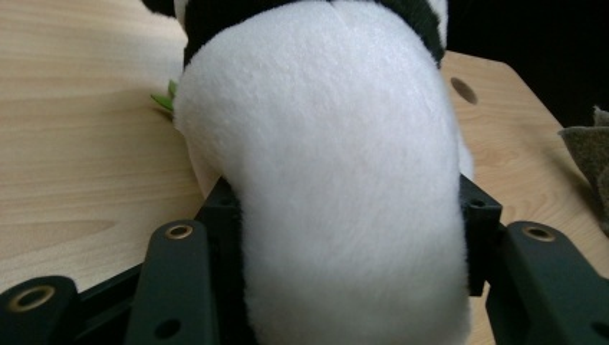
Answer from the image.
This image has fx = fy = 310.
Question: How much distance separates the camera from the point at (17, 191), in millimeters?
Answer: 132 mm.

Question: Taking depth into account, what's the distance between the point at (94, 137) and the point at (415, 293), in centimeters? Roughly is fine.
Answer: 17 cm.

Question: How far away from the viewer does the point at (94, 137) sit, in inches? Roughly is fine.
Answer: 6 in.

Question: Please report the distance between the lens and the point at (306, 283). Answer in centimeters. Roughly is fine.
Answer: 7 cm.

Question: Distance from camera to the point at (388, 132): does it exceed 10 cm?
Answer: No.

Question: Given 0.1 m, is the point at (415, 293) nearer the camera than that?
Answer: Yes.

